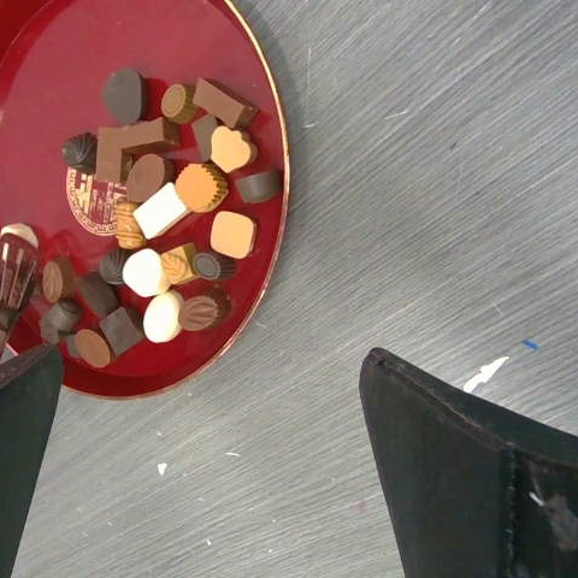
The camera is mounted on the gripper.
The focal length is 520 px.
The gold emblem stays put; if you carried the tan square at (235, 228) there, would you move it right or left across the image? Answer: Left.
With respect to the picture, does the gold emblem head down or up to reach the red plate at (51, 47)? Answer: Up.
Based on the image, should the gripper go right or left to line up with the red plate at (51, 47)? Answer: Left.
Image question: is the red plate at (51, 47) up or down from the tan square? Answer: Up.
